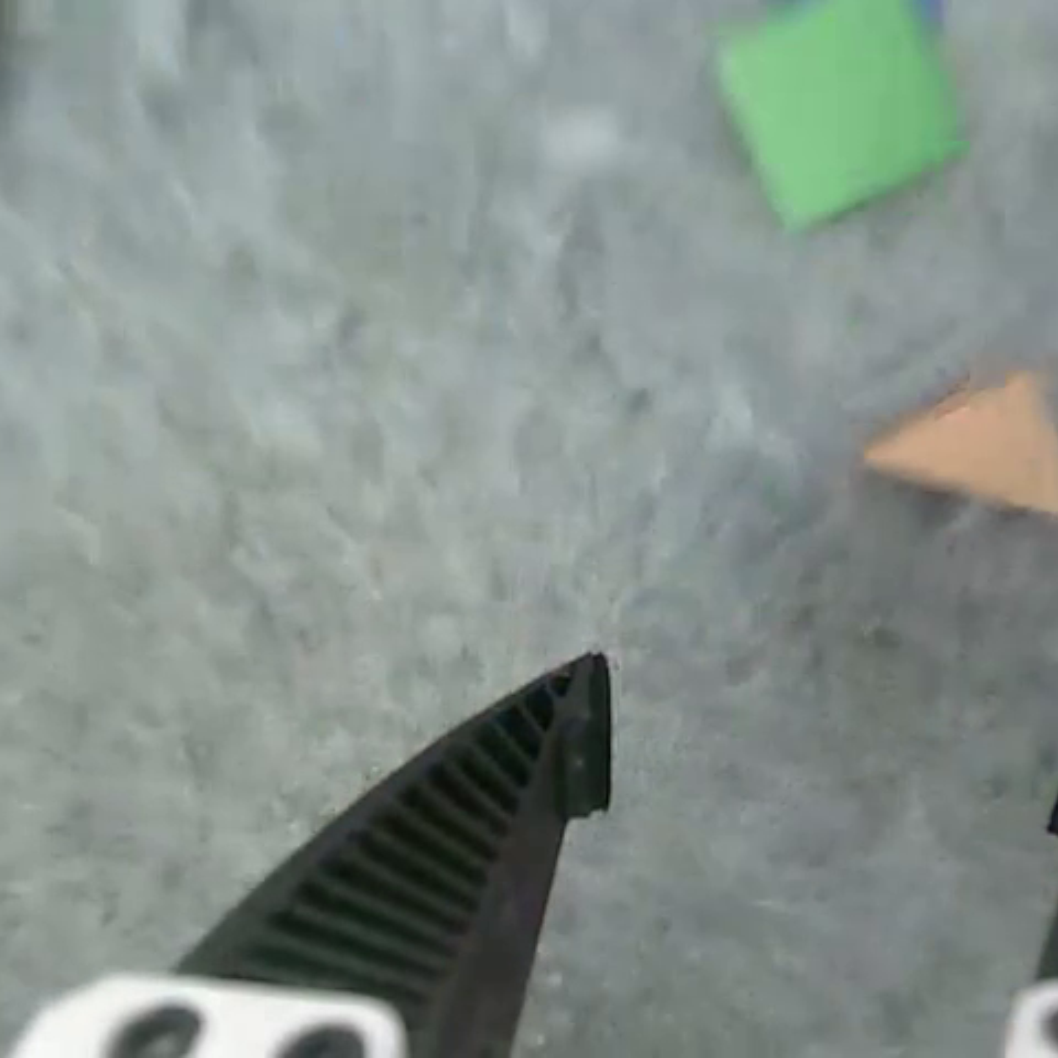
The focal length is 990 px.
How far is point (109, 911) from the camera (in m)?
0.176
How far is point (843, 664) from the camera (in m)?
0.195
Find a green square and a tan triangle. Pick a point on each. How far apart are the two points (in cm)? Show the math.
Green square: at (840, 100), depth ≈ 17.8 cm
Tan triangle: at (984, 441), depth ≈ 18.6 cm
Difference in the image plane ≈ 6.7 cm
Depth difference = 18.6 - 17.8 = 0.8 cm
Distance = √(difference in the image plane² + depth difference²) = √(6.7² + 0.8²) = 6.7 cm
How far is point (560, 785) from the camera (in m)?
0.114
